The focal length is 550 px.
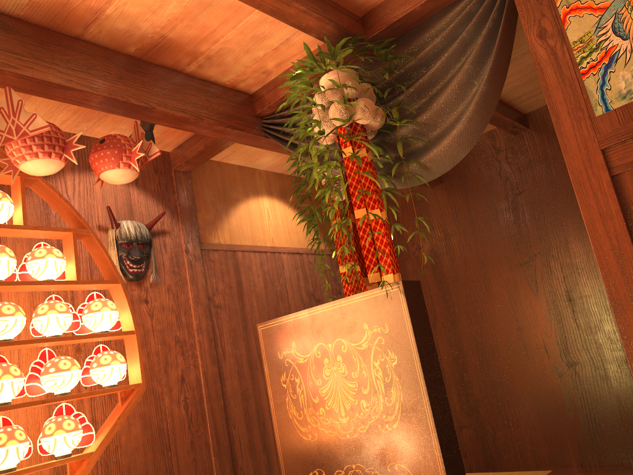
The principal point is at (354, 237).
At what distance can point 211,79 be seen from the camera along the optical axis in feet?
9.26

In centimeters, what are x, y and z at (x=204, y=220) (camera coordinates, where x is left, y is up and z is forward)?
(98, 11, 357)

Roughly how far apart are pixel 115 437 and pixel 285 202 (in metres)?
2.07

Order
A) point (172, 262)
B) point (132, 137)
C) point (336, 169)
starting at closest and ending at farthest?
point (132, 137), point (336, 169), point (172, 262)

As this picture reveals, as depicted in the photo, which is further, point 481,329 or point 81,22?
point 481,329

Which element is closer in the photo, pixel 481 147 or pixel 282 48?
pixel 282 48

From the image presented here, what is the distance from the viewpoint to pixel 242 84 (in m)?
2.93

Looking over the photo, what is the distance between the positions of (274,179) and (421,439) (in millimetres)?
2648

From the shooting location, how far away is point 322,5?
92.1 inches

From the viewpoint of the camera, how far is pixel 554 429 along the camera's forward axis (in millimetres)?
3896

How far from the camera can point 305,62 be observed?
7.92 ft

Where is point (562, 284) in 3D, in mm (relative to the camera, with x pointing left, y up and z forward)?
(-1490, -339, 3911)

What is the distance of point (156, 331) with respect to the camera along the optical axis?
307 cm

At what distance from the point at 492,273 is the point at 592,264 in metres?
0.75

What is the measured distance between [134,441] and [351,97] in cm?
204

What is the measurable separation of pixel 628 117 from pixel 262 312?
261 centimetres

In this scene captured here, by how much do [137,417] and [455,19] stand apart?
2486 mm

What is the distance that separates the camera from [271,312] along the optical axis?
3.78 metres

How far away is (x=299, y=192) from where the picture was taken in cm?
342

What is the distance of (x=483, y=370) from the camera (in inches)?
168

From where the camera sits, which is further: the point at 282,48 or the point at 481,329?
the point at 481,329

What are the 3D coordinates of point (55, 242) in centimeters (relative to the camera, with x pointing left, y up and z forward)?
(153, -3, 280)

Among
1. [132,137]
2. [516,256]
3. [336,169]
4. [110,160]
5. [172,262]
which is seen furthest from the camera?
[516,256]
